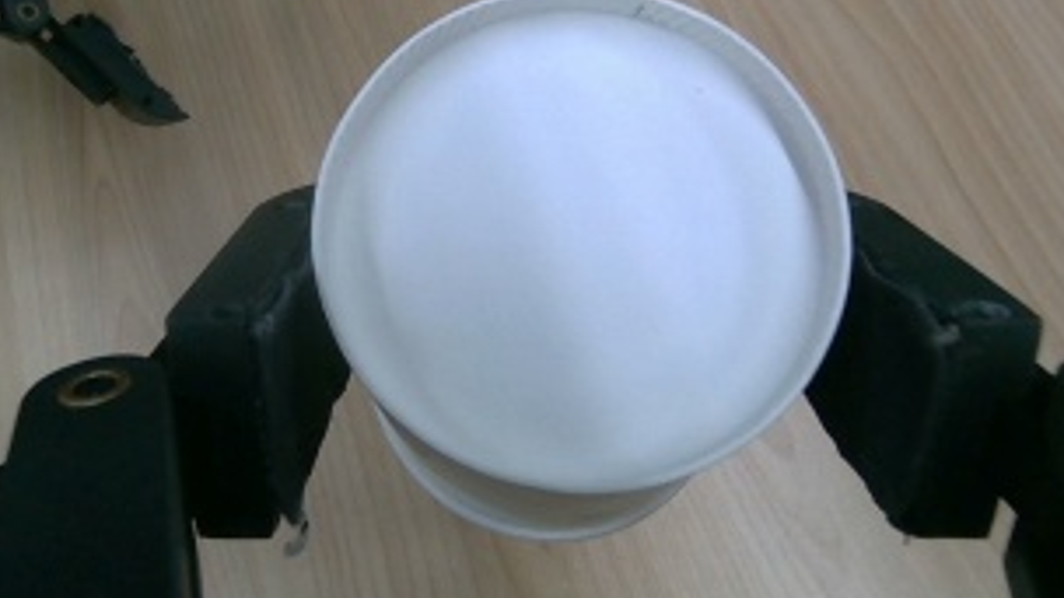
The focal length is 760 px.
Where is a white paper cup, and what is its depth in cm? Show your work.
Position in the image: (582, 211)
Edges: (351, 364), (820, 129)
Span in pixels = sqrt((820 - 351)**2 + (364 - 129)**2) = 525 px
Actual span ~ 5.3 cm
Distance = focal length * actual span / span in pixels = 760 * 5.3 / 525 = 7.7 cm
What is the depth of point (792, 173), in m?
0.080
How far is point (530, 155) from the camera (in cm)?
8.1
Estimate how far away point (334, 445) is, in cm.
28.8
